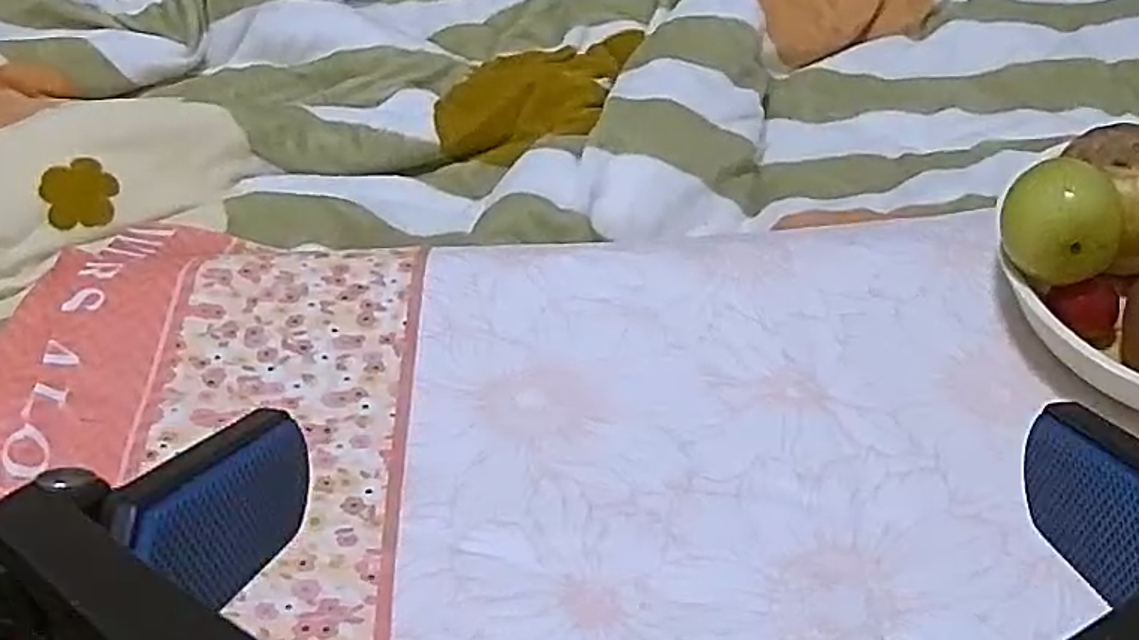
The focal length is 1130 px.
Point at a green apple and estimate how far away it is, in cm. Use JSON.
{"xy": [1061, 219], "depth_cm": 43.9}
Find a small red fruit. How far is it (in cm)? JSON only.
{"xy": [1087, 307], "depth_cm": 45.5}
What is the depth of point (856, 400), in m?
0.44
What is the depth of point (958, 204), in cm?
78.7
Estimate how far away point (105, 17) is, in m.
1.00
